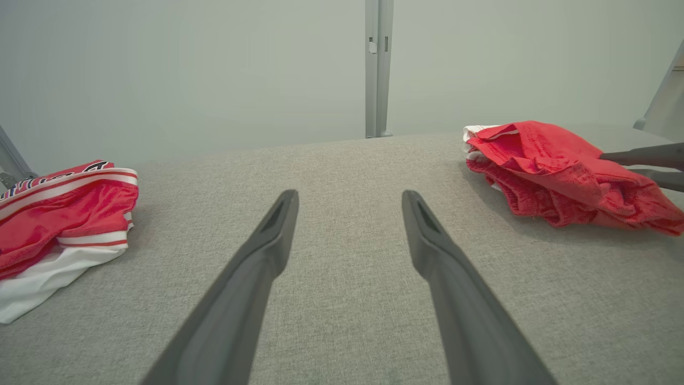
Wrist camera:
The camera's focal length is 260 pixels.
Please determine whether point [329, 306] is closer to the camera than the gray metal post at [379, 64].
yes
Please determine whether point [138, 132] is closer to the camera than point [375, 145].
no
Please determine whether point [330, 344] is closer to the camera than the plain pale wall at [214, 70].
yes
